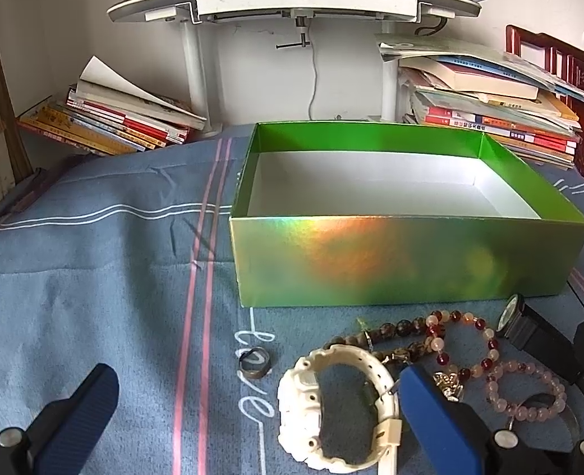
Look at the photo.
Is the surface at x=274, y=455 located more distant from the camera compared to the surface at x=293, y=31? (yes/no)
No
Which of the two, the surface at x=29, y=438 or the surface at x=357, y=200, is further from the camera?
The surface at x=357, y=200
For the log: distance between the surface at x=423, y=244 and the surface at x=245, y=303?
12.5 cm
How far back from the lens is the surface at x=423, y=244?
20.4 cm
